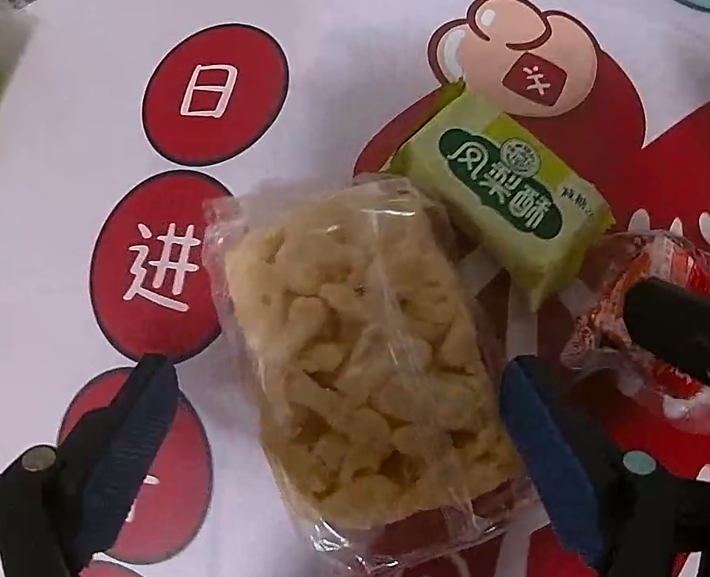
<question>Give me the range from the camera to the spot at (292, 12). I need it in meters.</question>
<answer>The camera is 0.169 meters from the spot at (292, 12).</answer>
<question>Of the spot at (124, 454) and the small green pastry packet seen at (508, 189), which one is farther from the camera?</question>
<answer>It's the small green pastry packet seen at (508, 189).</answer>
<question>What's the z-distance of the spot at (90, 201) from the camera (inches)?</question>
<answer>Around 5.9 inches.</answer>
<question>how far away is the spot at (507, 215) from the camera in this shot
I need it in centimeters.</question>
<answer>That's 13.2 centimeters.</answer>
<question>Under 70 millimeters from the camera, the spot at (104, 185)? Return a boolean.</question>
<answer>False</answer>
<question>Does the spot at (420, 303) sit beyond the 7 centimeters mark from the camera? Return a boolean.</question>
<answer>True</answer>
